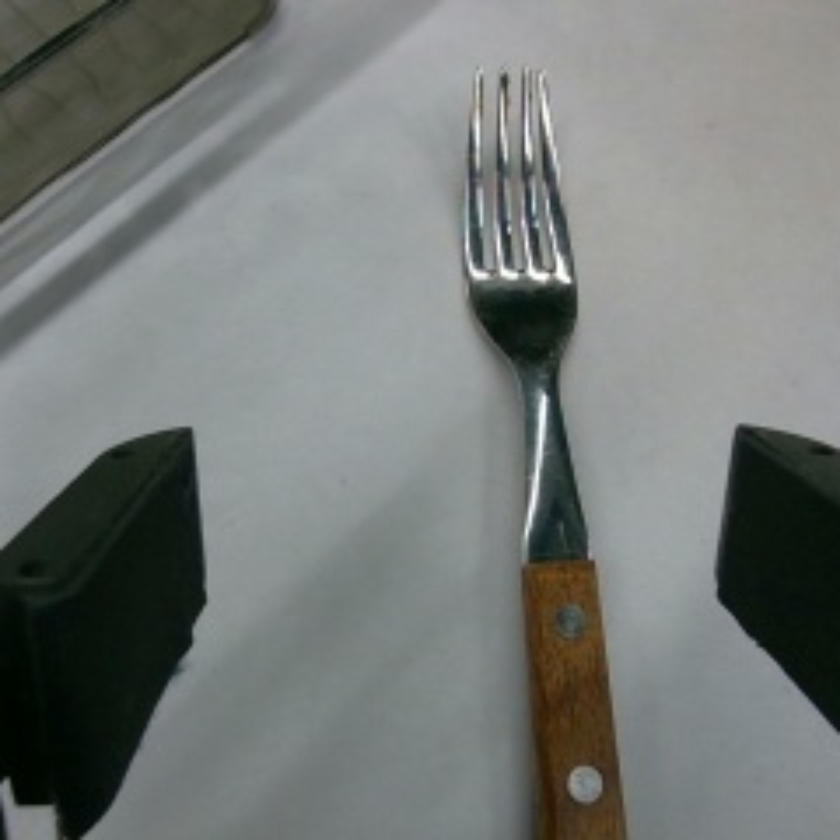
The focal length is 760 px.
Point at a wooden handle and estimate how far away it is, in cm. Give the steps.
Location: (579, 796)
Endpoints: (533, 703), (610, 698)
Apparent span = √((610 - 533)² + (703 - 698)²) = 77 px
Actual span ≈ 1.4 cm
Distance from the camera = focal length · actual span / apparent span = 760 · 1.4 / 77 = 13.8 cm
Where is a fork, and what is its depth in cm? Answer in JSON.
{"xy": [519, 271], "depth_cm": 16.8}
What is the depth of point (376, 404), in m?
0.159
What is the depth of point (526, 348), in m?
0.161
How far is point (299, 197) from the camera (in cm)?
17.3
